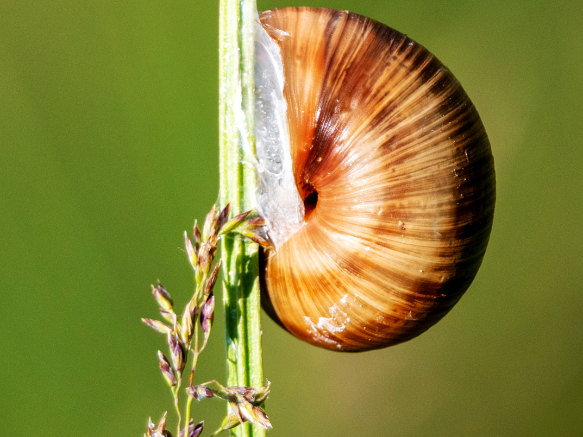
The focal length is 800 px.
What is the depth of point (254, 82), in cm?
3.7
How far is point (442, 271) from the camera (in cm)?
3.7
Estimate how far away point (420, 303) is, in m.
0.037
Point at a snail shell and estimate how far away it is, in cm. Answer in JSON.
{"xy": [375, 184], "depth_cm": 3.6}
